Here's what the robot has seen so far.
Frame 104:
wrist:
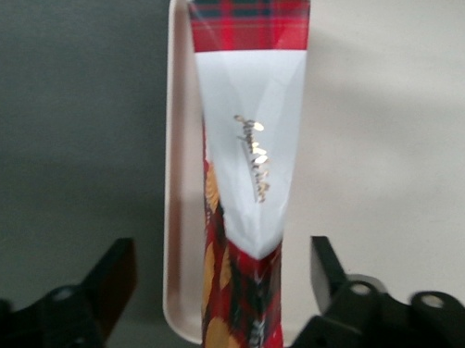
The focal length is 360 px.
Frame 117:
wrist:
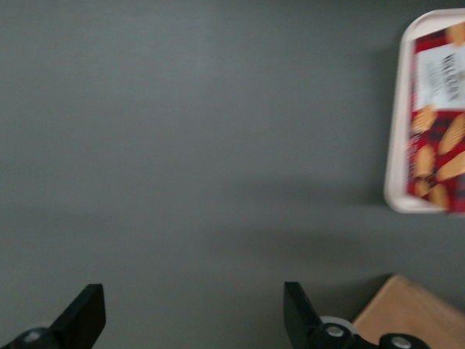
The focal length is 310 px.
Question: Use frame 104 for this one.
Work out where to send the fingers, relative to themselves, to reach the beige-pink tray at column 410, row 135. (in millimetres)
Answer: Getting the fingertips onto the beige-pink tray at column 410, row 135 requires moving 123 mm right, 36 mm up and 84 mm forward.

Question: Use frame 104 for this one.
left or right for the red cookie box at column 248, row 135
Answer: Relative to the end effector, the red cookie box at column 248, row 135 falls on the right.

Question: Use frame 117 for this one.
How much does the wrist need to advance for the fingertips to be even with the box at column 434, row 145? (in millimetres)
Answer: The along-axis distance from the fingertips to the box at column 434, row 145 works out to 257 mm.

